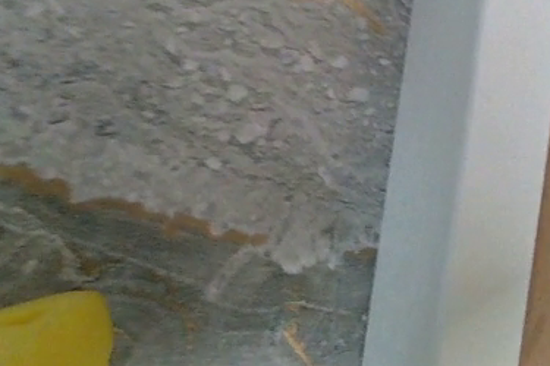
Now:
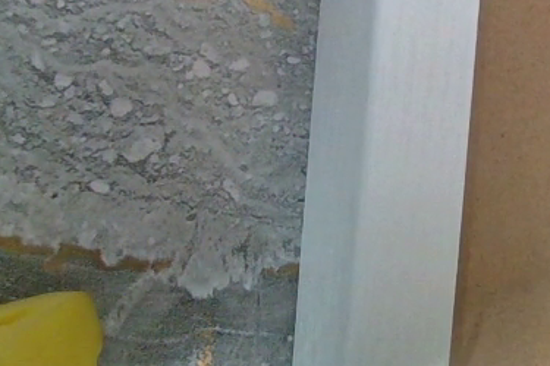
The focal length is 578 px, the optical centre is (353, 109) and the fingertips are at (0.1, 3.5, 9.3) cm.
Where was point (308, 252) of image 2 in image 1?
[392, 236]
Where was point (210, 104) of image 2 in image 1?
[312, 96]
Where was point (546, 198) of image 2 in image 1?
out of view
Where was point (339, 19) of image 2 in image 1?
[434, 28]
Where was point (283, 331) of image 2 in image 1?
[359, 310]
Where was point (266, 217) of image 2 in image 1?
[351, 203]
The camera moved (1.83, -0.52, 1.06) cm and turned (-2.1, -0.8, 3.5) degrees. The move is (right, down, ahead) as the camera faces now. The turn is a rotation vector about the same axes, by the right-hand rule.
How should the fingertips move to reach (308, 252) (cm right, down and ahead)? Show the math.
Match in image 1: (392, 236)
Lens distortion: small
Corrected for the turn = (392, 236) rotated by (2.1, 0.8, -3.5) degrees = (407, 211)
Disparity in x = 407 - 308 = 99 px
Pixels from centre = 407 - 353 = 54 px
Depth = (focal length · move right - pixels from centre · move ahead) / disparity = (578 · 1.83 - 54 · 1.06) / 99 = (1057.74 - 57.24) / 99 = 1000.5 / 99 = 10.1 cm
Right of the camera = (x - centre x) · depth / focal length = (308 - 353) · 10.1 / 578 = -0.8 cm
Down from the camera = (y - centre y) · depth / focal length = (252 - 109) · 10.1 / 578 = 2.5 cm
From the fingertips = (right, down, depth) - fingertips = (-0.8, 2.5, 10.1) - (0.1, 3.5, 9.3) = (-0.9, -1.0, 0.8) cm
If I closed now, would that point be between the fingertips? maybe
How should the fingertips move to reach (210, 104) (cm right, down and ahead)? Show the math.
Match in image 1: (312, 96)
Lens distortion: small
Corrected for the turn = (312, 96) rotated by (2.1, 0.8, -3.5) degrees = (319, 77)
Disparity in x = 319 - 210 = 109 px
Pixels from centre = 319 - 353 = -34 px
Depth = (focal length · move right - pixels from centre · move ahead) / disparity = (578 · 1.83 - (-34) · 1.06) / 109 = (1057.74 - (-36.04)) / 109 = 1093.78 / 109 = 10.0 cm
Right of the camera = (x - centre x) · depth / focal length = (210 - 353) · 10.0 / 578 = -2.5 cm
Down from the camera = (y - centre y) · depth / focal length = (104 - 109) · 10.0 / 578 = -0.1 cm
From the fingertips = (right, down, depth) - fingertips = (-2.5, -0.1, 10.0) - (0.1, 3.5, 9.3) = (-2.6, -3.6, 0.7) cm
If I closed now, would that point be between the fingertips? no
